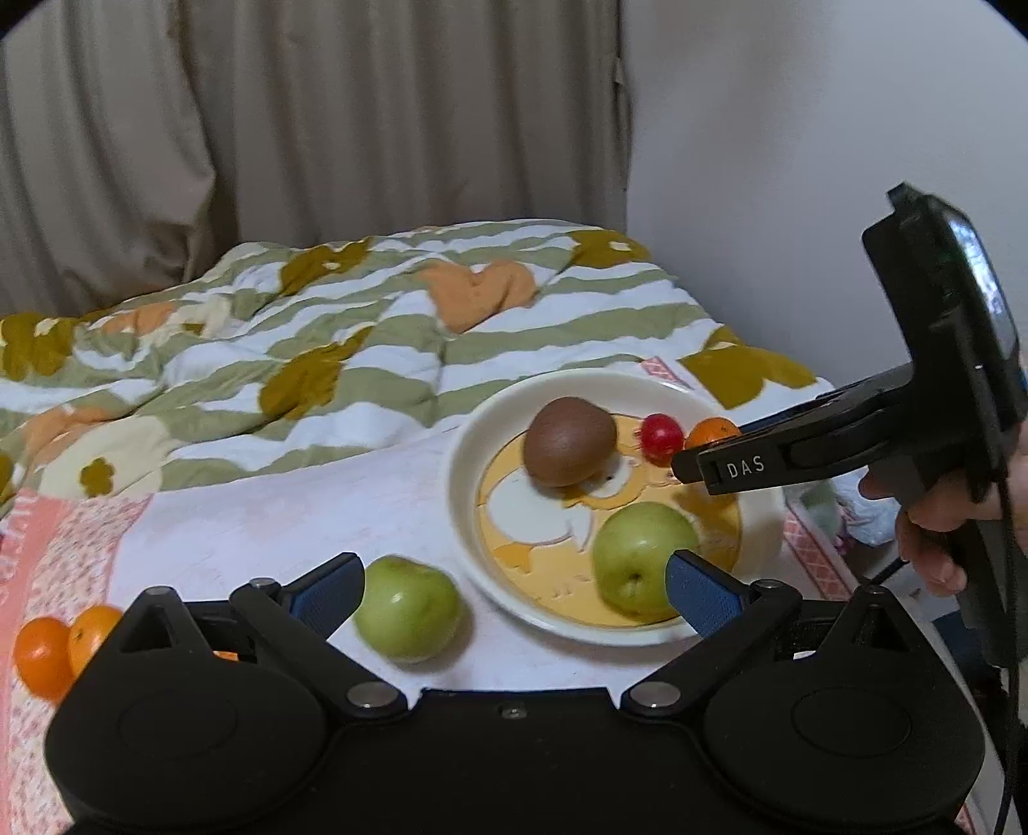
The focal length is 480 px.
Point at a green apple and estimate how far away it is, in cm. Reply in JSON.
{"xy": [642, 552], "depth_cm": 21.1}
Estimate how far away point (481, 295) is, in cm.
82.2
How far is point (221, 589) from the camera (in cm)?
24.8
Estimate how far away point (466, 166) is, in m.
1.179
